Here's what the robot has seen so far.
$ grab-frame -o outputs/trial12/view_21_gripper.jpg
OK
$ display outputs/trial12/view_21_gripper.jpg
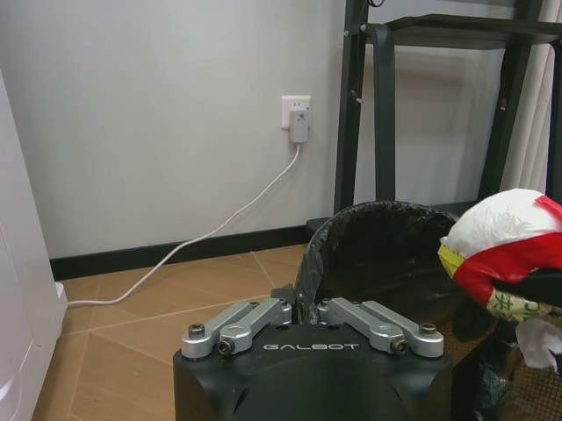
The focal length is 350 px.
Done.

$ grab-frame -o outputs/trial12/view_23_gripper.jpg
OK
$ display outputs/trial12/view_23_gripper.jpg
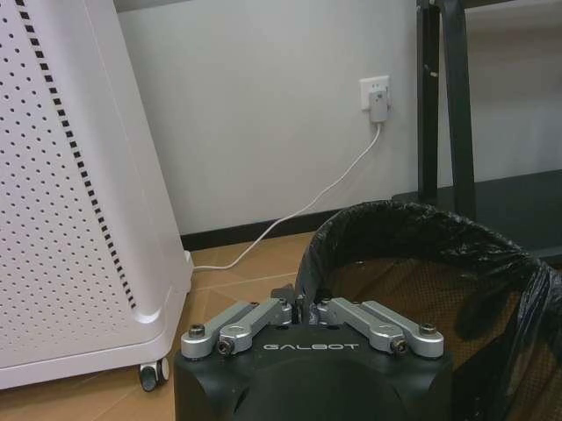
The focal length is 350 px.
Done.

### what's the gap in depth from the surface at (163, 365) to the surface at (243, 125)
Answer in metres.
about 0.369 m

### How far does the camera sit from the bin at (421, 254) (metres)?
about 0.283 m

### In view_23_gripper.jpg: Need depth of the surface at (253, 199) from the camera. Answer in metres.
about 1.081 m

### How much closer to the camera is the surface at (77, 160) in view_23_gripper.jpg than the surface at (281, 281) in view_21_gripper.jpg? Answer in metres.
0.403 m

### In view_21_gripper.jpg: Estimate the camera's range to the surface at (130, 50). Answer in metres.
about 0.759 m

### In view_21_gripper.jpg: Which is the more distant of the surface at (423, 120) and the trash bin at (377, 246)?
the surface at (423, 120)

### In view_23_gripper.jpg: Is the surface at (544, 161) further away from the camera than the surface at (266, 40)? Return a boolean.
true

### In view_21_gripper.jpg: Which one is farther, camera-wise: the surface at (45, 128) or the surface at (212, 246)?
the surface at (212, 246)

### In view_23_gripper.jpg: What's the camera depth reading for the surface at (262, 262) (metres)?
about 0.989 m

